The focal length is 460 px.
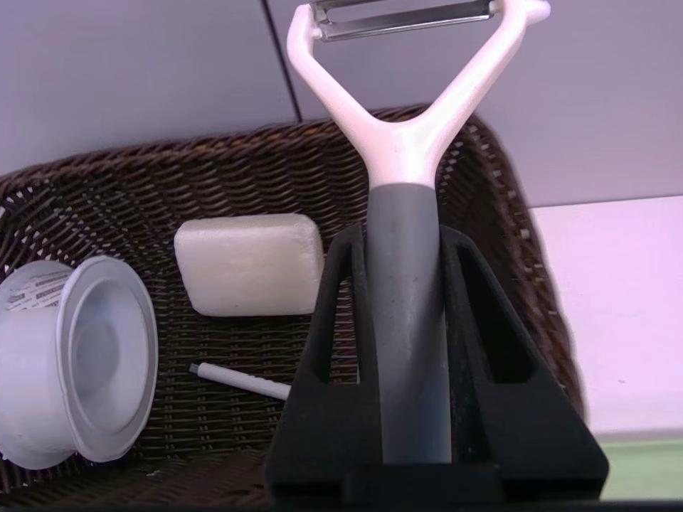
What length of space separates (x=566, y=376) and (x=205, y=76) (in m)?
0.226

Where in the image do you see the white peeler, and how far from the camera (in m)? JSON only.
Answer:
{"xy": [403, 142], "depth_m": 0.121}

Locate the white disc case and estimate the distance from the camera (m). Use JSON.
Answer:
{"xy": [65, 363], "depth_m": 0.208}

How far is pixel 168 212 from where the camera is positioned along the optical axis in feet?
0.978

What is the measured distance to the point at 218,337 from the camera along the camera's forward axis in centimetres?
31.6

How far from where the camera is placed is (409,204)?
0.381 feet

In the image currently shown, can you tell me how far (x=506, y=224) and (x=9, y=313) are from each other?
236 mm

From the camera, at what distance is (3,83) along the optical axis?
0.251 meters

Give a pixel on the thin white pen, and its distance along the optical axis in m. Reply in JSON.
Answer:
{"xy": [240, 380], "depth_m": 0.288}

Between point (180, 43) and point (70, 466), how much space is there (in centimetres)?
23.5

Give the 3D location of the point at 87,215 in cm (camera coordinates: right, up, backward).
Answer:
(-15.9, 2.6, -29.3)

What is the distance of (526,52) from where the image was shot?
22.8 cm

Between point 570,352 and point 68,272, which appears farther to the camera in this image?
point 68,272

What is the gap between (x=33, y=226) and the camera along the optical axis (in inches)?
11.04

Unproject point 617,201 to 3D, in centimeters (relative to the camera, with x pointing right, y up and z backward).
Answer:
(20.8, 4.1, -33.4)

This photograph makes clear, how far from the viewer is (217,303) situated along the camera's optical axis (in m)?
0.301

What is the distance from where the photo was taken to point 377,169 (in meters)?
0.122

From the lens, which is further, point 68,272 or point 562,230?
point 562,230

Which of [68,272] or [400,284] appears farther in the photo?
[68,272]

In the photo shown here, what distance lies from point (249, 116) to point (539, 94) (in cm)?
16.5

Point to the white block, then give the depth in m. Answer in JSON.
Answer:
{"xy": [250, 264], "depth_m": 0.287}
